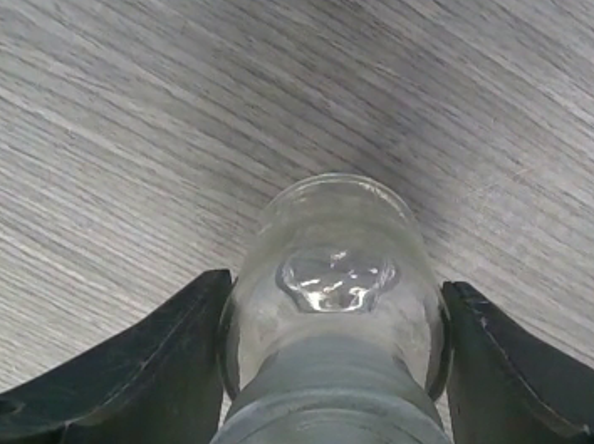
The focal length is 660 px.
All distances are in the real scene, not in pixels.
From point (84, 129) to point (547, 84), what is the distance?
0.114 meters

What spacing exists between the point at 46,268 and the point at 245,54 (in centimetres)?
8.0

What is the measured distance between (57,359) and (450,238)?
11.5cm

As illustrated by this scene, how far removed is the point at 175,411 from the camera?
10.4 cm

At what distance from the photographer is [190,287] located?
0.137 meters

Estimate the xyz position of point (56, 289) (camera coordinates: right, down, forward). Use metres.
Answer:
(-0.065, 0.018, 0.183)

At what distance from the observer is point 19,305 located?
186mm

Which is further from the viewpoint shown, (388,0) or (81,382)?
(388,0)

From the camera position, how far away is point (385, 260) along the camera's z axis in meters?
0.126

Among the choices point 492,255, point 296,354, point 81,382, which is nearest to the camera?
point 81,382

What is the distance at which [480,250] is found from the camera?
172mm

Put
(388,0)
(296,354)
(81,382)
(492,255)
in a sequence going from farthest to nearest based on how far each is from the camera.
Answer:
(492,255) > (388,0) > (296,354) > (81,382)

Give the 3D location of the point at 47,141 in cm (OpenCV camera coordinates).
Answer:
(-6.2, -2.0, 16.8)

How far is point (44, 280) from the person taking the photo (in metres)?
0.183

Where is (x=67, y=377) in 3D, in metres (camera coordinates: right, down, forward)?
(-0.030, 0.021, 0.090)

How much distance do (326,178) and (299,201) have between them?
0.014 metres

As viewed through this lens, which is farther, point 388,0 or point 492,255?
point 492,255

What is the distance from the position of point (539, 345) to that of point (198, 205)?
0.326 feet

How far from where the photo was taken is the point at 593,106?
0.512ft

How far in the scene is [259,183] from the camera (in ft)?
0.553

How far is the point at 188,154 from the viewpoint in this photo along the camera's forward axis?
167mm

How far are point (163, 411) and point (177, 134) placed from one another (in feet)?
0.277

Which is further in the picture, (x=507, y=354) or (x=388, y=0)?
(x=388, y=0)
